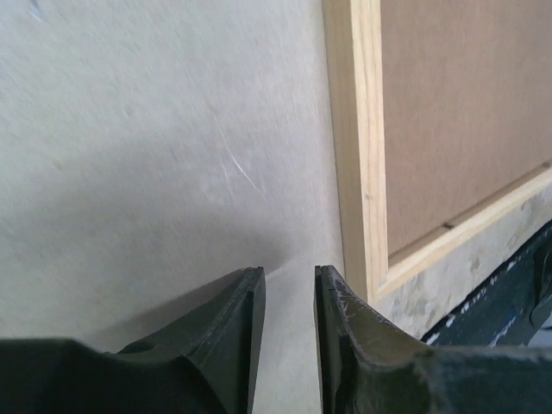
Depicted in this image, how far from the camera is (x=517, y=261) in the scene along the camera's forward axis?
11.93 inches

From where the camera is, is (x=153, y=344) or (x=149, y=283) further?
(x=149, y=283)

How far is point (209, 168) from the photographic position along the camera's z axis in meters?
0.132

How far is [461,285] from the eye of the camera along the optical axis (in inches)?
10.42

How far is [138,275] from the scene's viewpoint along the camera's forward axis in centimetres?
12.8

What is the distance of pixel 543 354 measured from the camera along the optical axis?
3.2 centimetres

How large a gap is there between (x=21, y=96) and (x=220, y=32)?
0.058 m

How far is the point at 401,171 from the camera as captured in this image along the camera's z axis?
0.605ft

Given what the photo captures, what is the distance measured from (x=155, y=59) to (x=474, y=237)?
0.240 meters

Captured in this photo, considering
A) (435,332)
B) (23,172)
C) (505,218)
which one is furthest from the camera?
(505,218)

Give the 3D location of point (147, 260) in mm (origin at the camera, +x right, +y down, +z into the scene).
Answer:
(-43, 18, 128)

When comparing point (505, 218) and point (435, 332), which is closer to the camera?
point (435, 332)

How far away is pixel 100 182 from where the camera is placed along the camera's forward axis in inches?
4.49

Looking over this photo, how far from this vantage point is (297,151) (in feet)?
0.493

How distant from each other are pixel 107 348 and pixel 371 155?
4.78 inches

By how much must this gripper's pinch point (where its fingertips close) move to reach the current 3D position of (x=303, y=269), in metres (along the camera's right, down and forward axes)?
(0.007, 0.002, 0.020)

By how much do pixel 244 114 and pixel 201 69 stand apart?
0.068 feet

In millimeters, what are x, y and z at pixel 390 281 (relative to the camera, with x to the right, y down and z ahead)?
(60, 39, 188)

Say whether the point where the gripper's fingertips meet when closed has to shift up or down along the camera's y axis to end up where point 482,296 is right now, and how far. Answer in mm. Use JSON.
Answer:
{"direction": "down", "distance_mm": 45}

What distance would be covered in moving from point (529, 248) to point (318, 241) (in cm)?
25.5

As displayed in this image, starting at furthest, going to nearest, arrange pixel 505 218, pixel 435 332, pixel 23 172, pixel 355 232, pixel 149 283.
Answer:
1. pixel 505 218
2. pixel 435 332
3. pixel 355 232
4. pixel 149 283
5. pixel 23 172

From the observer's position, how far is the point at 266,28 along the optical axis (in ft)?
0.422

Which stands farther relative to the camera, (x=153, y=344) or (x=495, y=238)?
(x=495, y=238)

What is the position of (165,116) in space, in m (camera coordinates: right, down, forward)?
(-0.034, -0.028, 0.119)

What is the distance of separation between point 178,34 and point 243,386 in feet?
0.343

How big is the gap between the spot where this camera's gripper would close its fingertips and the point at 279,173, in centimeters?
4.0

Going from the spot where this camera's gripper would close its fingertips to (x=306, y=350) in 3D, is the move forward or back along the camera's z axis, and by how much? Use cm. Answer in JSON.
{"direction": "forward", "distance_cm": 3.7}
